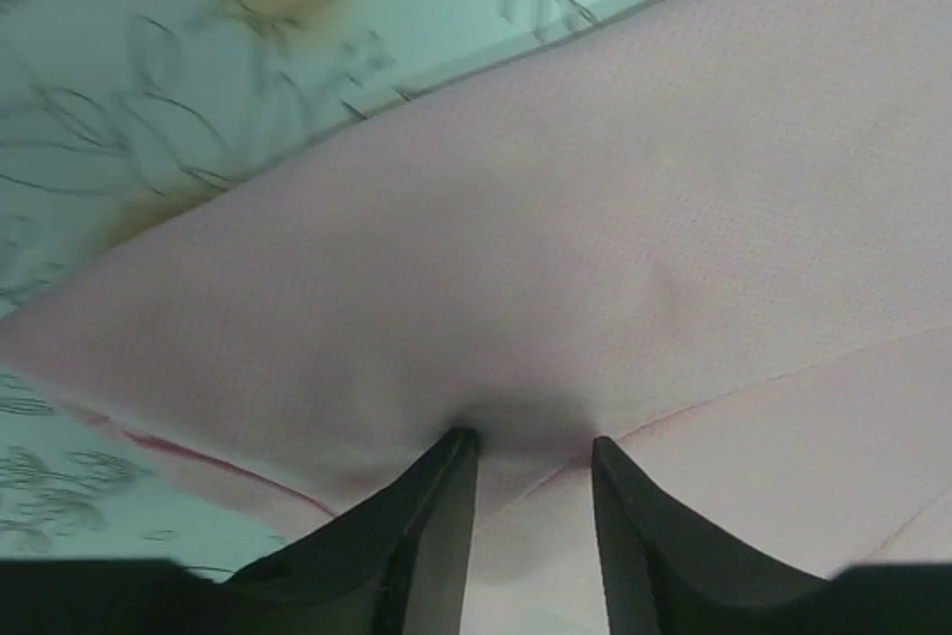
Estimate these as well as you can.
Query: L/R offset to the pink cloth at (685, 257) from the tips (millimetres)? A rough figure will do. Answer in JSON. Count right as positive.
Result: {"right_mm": 31}
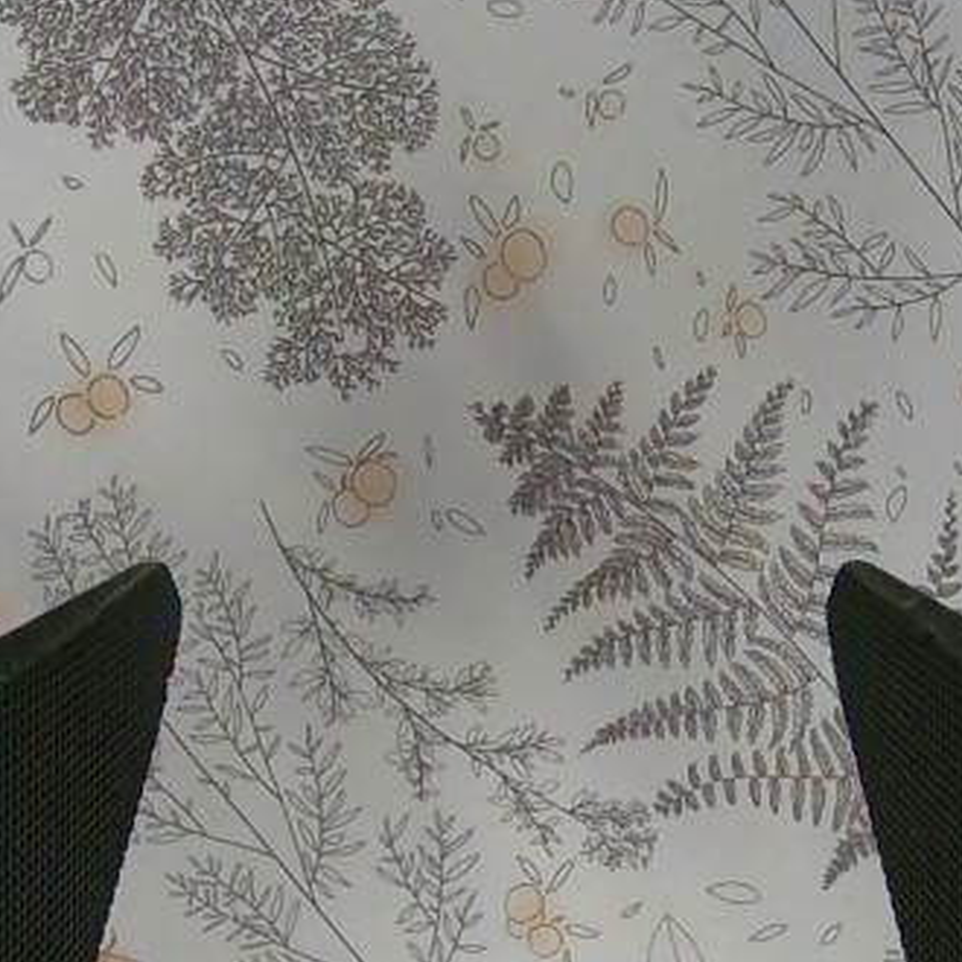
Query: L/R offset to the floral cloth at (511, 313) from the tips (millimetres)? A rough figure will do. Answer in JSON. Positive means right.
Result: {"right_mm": 1}
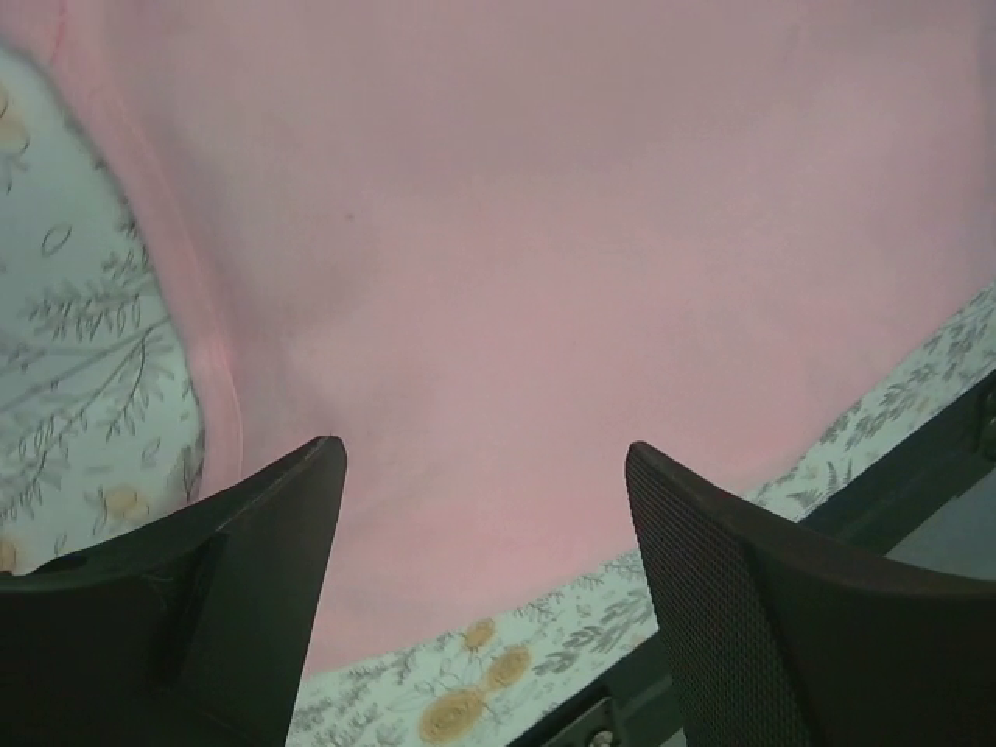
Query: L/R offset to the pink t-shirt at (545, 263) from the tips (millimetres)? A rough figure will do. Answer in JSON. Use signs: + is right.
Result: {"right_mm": 27}
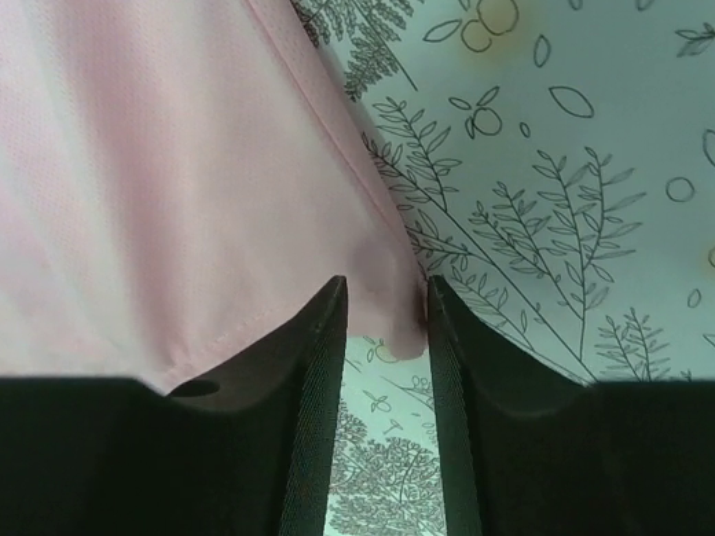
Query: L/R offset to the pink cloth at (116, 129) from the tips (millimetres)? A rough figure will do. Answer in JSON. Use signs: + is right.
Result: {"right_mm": -72}
